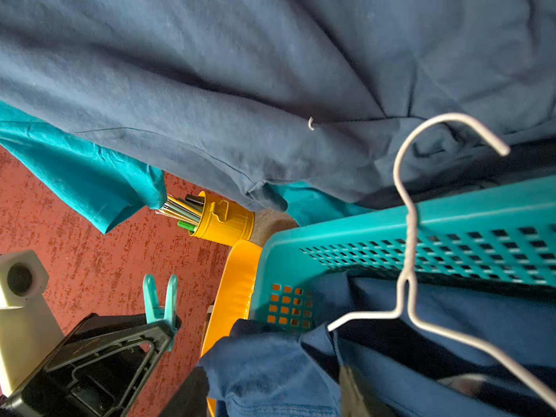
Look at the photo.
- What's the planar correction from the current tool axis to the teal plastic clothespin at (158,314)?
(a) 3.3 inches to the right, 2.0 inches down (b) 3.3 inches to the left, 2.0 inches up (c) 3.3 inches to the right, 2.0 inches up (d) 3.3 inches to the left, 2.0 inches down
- d
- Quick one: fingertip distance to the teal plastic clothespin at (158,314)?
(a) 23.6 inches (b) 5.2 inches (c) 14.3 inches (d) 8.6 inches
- b
